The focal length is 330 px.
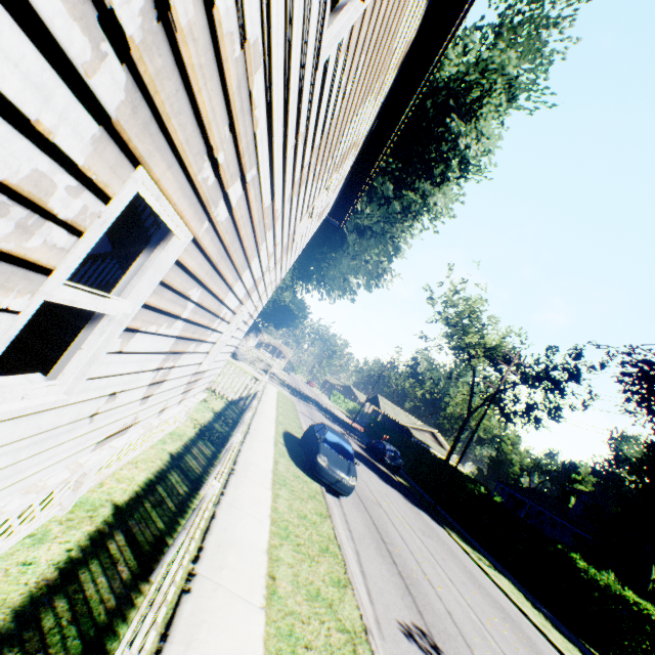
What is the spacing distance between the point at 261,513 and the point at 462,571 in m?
9.86

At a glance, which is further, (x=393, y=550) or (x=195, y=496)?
(x=393, y=550)

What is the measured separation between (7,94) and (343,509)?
1200 cm

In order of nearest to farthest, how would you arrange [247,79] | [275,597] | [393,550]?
1. [247,79]
2. [275,597]
3. [393,550]

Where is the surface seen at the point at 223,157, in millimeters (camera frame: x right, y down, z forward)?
(-766, -1257, 2416)

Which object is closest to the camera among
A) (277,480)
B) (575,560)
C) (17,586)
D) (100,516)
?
(17,586)

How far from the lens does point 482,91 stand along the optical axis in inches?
595

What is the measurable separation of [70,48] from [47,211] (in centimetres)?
61

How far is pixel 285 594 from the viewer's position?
5.05m

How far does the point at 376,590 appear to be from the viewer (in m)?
7.13

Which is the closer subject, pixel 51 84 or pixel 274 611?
pixel 51 84

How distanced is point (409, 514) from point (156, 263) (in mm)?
17418

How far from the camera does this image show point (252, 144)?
8.92 feet

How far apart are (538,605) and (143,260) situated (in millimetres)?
20049

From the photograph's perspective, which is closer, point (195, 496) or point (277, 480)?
point (195, 496)

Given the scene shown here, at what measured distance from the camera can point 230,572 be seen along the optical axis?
15.7ft

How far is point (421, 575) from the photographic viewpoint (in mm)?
9438

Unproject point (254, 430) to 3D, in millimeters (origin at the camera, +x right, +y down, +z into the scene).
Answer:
(-2875, 4041, 12867)

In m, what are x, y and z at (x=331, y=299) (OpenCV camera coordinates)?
(0.27, -2.09, 24.33)

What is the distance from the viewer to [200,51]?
5.27 feet

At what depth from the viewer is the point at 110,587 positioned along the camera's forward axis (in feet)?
11.8

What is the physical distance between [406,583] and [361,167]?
440 inches

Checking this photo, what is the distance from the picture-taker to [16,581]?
10.2 ft
